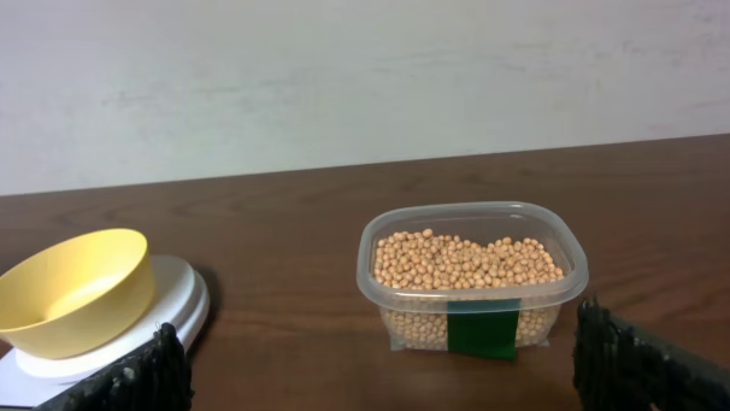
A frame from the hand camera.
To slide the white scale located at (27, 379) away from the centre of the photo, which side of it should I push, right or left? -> right
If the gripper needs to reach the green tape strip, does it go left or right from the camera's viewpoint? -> right
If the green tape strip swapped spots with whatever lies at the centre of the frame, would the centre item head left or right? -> right
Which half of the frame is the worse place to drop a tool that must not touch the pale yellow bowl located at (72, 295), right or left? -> left
